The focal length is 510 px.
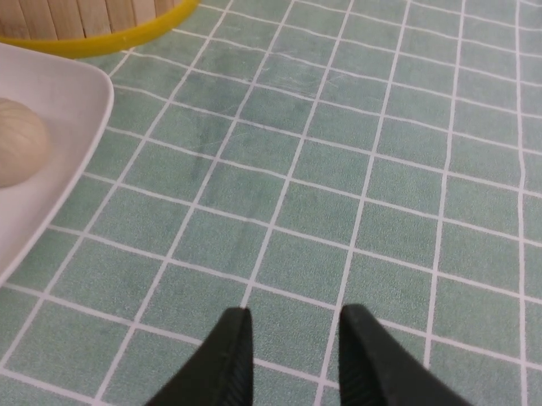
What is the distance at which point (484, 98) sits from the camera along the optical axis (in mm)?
388

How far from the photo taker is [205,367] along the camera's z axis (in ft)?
0.29

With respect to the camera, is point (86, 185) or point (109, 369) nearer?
point (109, 369)

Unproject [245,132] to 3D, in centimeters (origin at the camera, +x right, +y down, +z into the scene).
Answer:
(-1.7, -4.8, 34.7)

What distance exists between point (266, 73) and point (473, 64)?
6.64 inches

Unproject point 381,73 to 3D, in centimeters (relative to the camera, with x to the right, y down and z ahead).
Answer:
(8.6, -10.0, 39.7)

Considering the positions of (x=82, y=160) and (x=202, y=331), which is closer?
(x=202, y=331)

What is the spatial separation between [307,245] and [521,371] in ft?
0.42

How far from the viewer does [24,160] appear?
285 mm

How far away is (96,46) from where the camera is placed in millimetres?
378

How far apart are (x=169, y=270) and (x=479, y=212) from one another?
0.629 ft

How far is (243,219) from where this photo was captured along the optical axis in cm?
30.2

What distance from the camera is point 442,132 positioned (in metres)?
0.36

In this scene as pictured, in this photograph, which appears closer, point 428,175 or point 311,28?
point 428,175

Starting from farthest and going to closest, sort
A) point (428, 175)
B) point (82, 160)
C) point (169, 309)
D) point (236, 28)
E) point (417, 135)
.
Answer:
point (236, 28), point (417, 135), point (428, 175), point (82, 160), point (169, 309)

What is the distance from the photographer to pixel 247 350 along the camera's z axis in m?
0.10

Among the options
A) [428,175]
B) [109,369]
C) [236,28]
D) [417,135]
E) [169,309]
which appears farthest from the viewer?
[236,28]

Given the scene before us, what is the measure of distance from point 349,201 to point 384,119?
0.08m

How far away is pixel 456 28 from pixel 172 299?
34.0 centimetres

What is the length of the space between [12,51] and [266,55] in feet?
0.58

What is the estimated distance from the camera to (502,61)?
41.9 cm

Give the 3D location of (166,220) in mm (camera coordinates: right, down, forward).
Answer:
(-61, 10, 297)

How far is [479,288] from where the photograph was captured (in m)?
0.28
